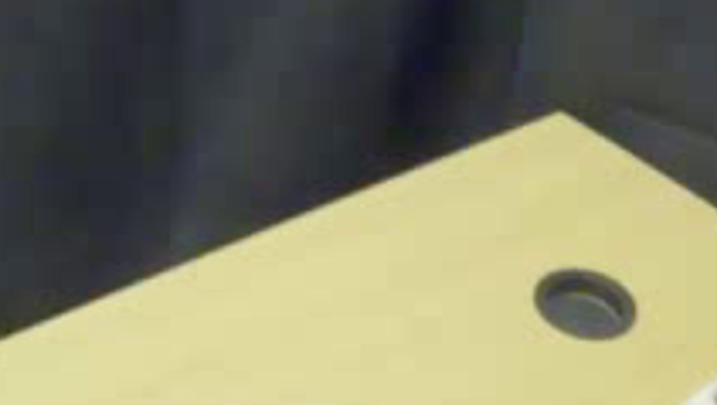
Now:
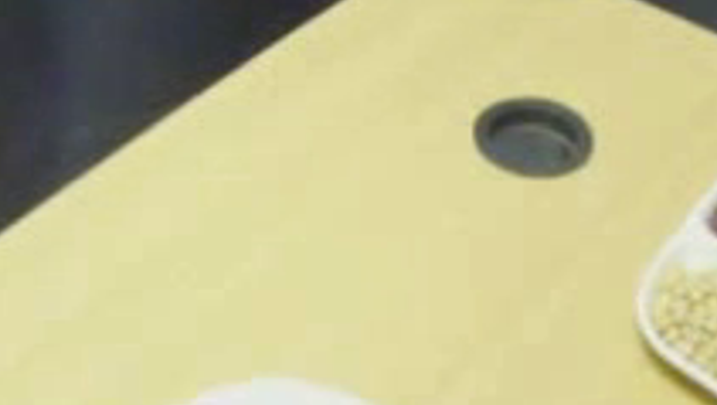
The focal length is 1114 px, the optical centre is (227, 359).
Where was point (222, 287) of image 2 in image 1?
[289, 375]
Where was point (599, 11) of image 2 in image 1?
[670, 206]
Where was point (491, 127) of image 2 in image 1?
[550, 289]
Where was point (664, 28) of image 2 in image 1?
out of view
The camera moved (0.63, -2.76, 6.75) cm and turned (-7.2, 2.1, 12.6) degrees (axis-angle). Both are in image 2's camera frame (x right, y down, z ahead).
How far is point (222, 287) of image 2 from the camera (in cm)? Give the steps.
Same point in image 1: (289, 375)
Lens distortion: too large to triangulate
Depth: about 45.8 cm
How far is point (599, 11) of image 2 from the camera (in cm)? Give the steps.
Same point in image 1: (670, 206)
Lens distortion: too large to triangulate
Depth: about 55.5 cm
